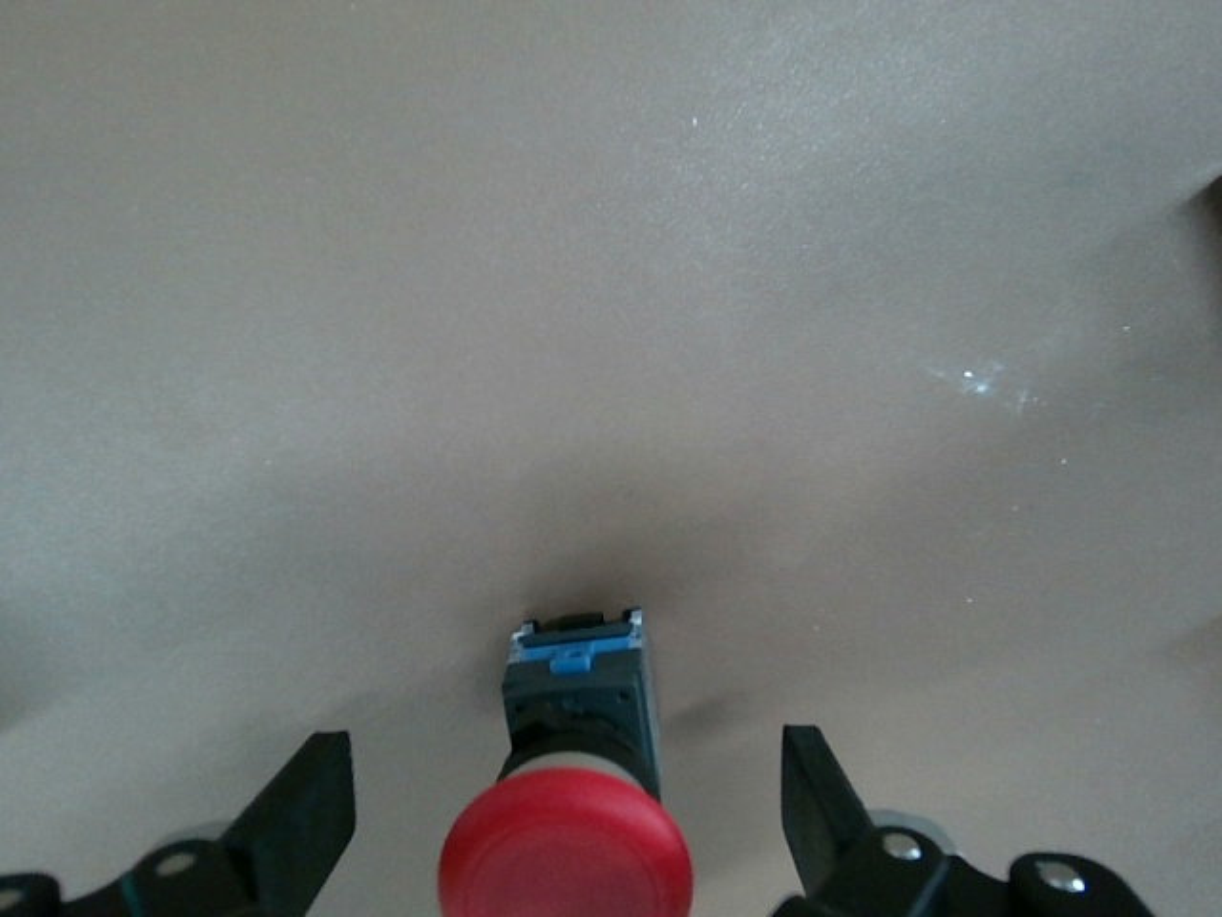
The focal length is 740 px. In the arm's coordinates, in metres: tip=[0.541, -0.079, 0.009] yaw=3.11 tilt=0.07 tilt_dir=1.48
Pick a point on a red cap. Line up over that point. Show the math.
Red cap: at (562, 841)
Spot straight below the gripper: (575, 704)
Offset right in the picture: about 0.003 m
Offset up in the picture: about 0.017 m (measured in the arm's xy plane; from this camera angle, the point appears below the landing spot)
Picture right, in the arm's axes = (cos(yaw), sin(yaw)) = (cos(3.11), sin(3.11)) = (-1.000, 0.032)
Picture up, in the arm's axes = (-sin(yaw), cos(yaw)) = (-0.032, -1.000)
Move = offset right * picture right + offset up * picture up = 0.003 * (-1.000, 0.032) + 0.017 * (-0.032, -1.000) = (-0.004, -0.017) m
Target = tip + move = (0.541, -0.079) + (-0.004, -0.017) = (0.537, -0.096) m
Length of the move = sqrt((-0.004)^2 + (-0.017)^2) = 0.017 m
Lined up to begin with (within 0.02 m)? 0.017 < 0.02, so yes
